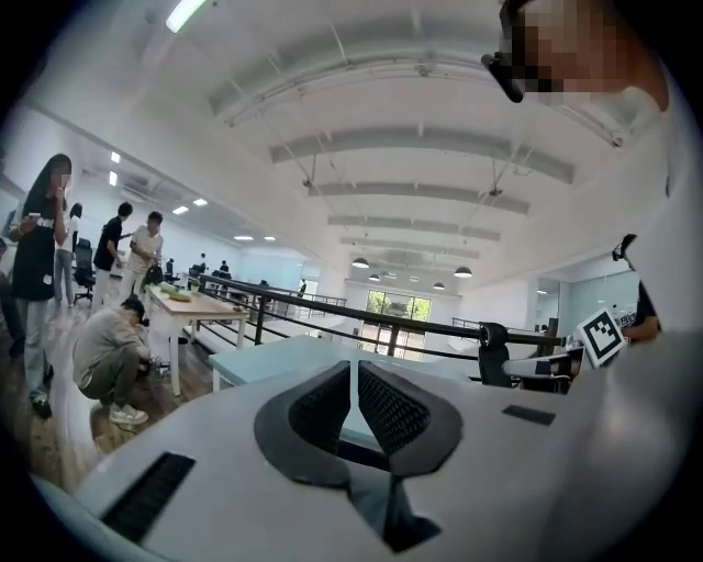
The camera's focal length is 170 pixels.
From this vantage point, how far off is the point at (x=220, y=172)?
203 cm

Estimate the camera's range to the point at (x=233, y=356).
61 cm

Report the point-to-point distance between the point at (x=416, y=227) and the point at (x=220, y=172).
506 cm

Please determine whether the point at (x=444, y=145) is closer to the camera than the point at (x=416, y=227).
yes

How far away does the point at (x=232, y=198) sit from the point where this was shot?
239 cm

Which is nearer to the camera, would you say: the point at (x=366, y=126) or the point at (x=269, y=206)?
the point at (x=366, y=126)

